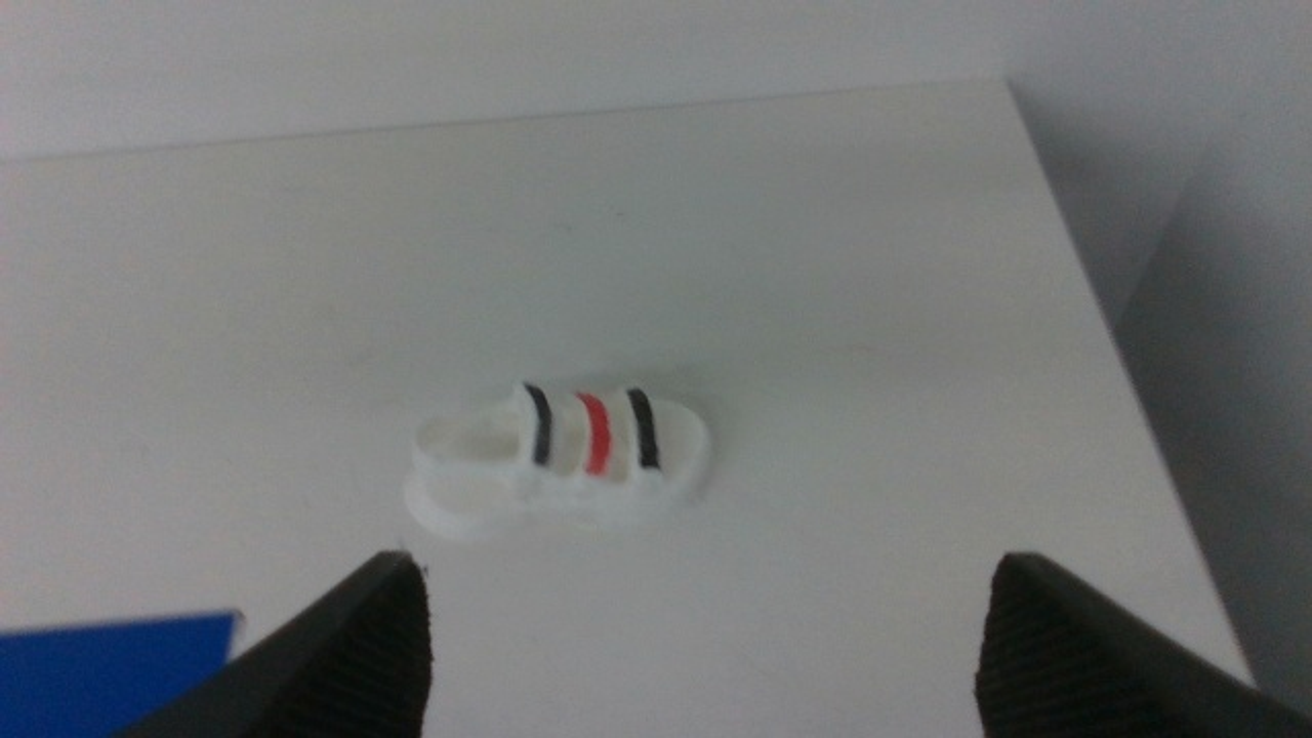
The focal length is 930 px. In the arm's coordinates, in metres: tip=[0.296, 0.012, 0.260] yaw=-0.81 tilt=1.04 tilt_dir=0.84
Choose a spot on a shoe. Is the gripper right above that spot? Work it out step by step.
Shoe: pixel (558, 462)
Where the gripper would land: below the image
Error right in the image: about -0.077 m
Error up in the image: about 0.169 m
Image right, in the arm's axes = (cos(yaw), sin(yaw)) = (cos(-0.81), sin(-0.81)) = (0.689, -0.724)
Image up, in the arm's axes = (-sin(yaw), cos(yaw)) = (0.724, 0.689)
Move = error right * image right + error up * image up = -0.077 * (0.689, -0.724) + 0.169 * (0.724, 0.689) = (0.069, 0.172) m
Target = tip + move = (0.296, 0.012) + (0.069, 0.172) = (0.365, 0.184) m
Distance to move = sqrt(0.069^2 + 0.172^2) = 0.185 m
Lined up (within 0.02 m)? 0.185 >= 0.02, so no
